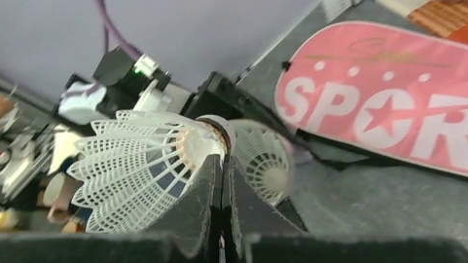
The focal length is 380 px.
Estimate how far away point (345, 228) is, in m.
0.57
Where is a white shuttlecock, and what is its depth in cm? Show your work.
Pixel: (264, 155)
Edge pixels: (247, 120), (286, 197)
Size in the image = sqrt((286 - 247)^2 + (197 - 120)^2) = 86 px
True size: about 6.5 cm
Depth = focal length * true size / size in the image = 380 * 6.5 / 86 = 28.7 cm
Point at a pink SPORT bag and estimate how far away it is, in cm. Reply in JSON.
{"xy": [428, 101], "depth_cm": 56.3}
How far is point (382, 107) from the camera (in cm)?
61.0
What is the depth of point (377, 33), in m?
0.68
